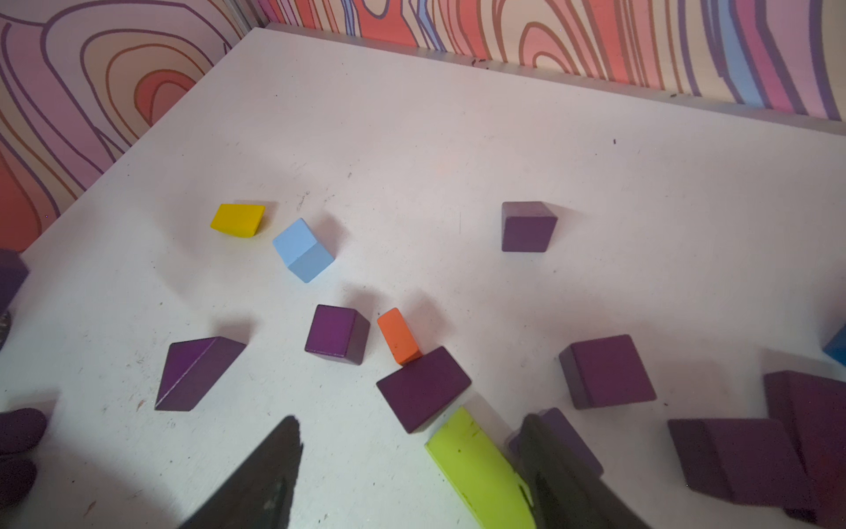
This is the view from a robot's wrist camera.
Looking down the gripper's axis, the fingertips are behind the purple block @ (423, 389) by 5.9 centimeters.
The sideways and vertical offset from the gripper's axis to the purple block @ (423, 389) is 0.7 centimeters to the right and 4.7 centimeters down.
